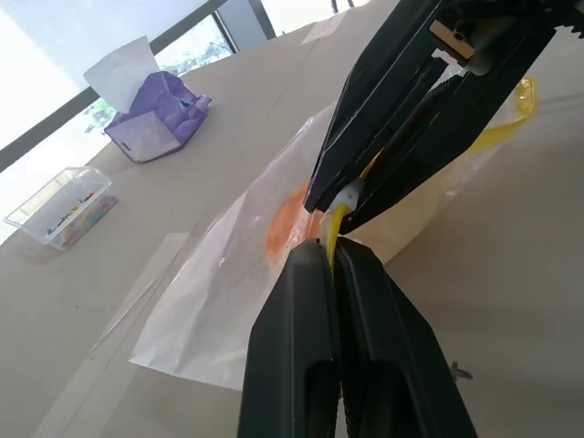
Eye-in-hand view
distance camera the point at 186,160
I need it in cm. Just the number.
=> 42.4
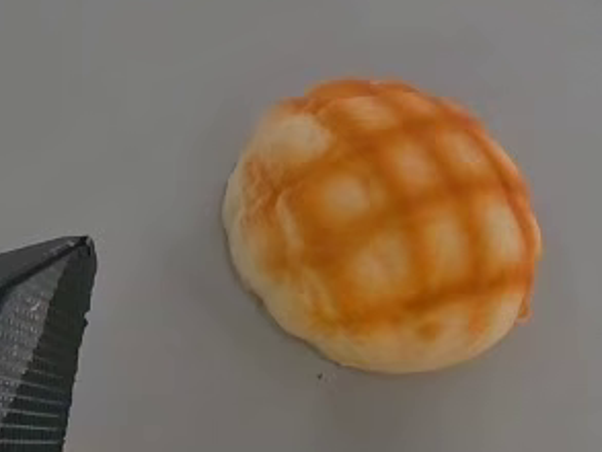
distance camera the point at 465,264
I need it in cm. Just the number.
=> 21.0
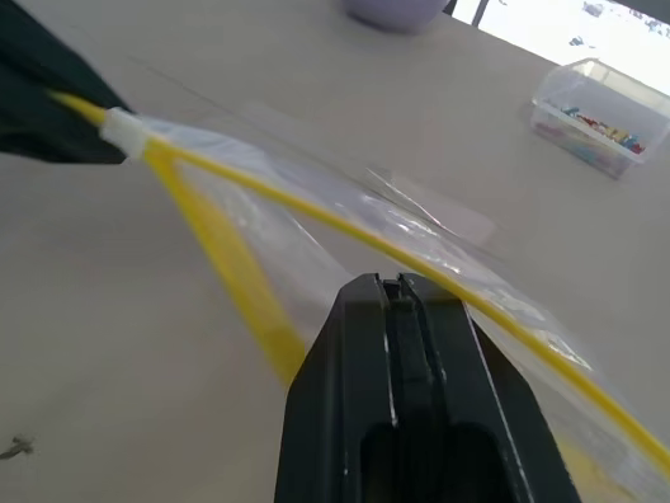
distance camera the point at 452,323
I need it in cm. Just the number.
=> 7.1
